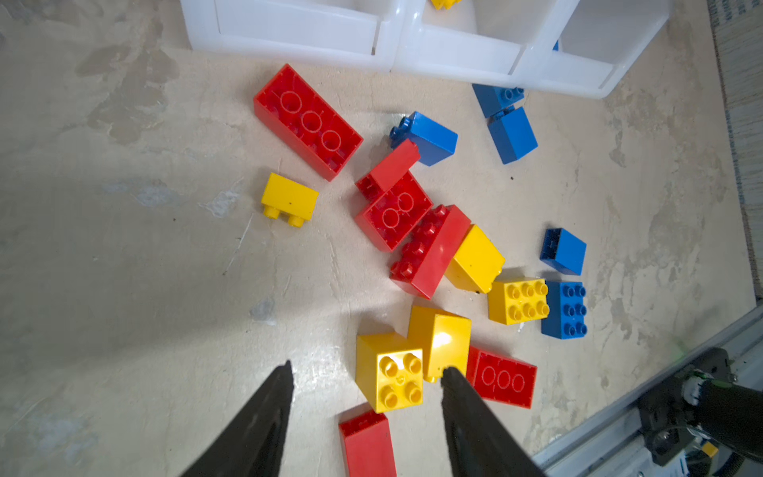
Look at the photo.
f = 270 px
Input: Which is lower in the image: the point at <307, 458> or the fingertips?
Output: The point at <307, 458>.
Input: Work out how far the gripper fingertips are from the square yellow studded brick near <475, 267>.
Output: 13.1cm.
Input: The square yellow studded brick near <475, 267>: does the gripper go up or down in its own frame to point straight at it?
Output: Down.
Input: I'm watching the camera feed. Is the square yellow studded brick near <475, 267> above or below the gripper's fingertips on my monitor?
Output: Above.
